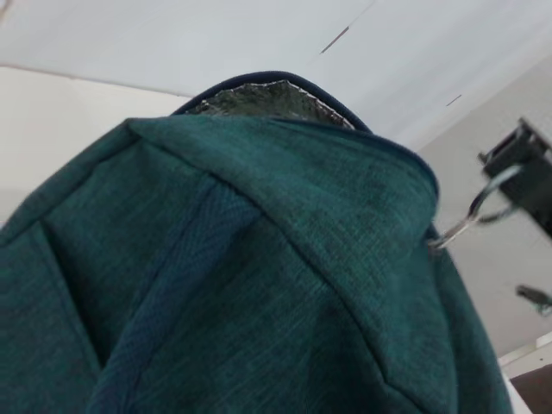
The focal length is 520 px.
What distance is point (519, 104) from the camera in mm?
1486

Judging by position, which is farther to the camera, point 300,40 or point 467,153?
point 467,153

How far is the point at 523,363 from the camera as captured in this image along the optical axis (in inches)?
62.80

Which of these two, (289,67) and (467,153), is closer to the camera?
(289,67)

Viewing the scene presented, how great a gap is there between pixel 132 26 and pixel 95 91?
0.067 m

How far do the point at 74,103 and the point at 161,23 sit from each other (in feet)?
0.309

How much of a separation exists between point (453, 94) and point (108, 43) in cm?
96.3

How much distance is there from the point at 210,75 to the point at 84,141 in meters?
0.184

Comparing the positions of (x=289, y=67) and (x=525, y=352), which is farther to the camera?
(x=525, y=352)

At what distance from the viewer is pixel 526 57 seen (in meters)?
1.283

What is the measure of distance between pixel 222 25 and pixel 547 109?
1275mm

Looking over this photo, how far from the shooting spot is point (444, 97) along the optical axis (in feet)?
3.850

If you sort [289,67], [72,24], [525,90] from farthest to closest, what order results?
[525,90] > [289,67] > [72,24]

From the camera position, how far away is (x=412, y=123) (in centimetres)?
124.1

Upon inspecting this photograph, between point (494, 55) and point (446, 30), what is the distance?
0.359 m

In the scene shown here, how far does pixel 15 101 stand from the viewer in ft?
1.208

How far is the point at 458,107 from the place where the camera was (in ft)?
4.509

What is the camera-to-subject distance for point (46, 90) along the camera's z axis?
1.307ft

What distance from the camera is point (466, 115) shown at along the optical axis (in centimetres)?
153.9

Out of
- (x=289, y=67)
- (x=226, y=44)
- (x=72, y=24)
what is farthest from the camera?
(x=289, y=67)

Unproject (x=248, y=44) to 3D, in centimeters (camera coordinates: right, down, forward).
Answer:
(-2.1, -16.4, 52.5)

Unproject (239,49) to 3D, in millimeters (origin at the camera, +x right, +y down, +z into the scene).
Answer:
(-31, -159, 525)

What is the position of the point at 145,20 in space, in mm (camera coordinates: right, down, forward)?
(-97, -148, 414)
